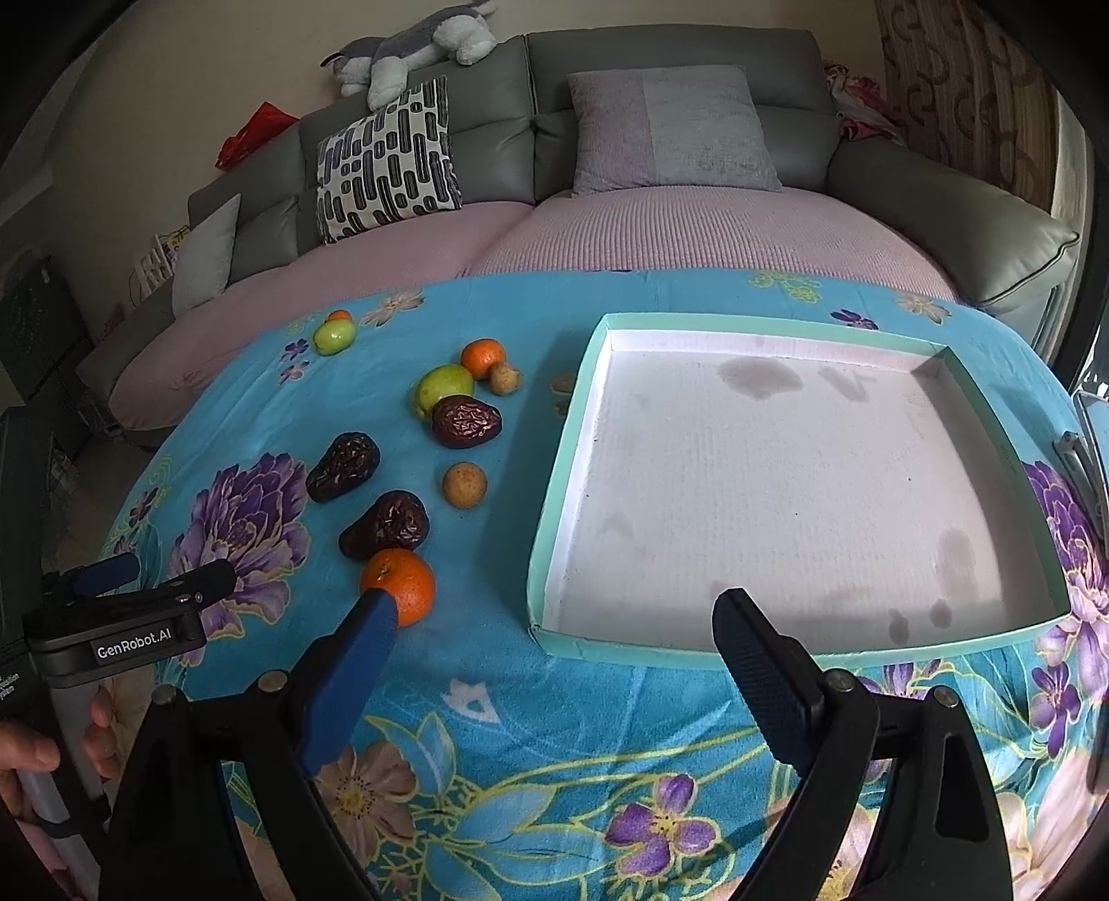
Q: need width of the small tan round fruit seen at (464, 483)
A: 2.5 cm
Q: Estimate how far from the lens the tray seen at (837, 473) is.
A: 20.2 cm
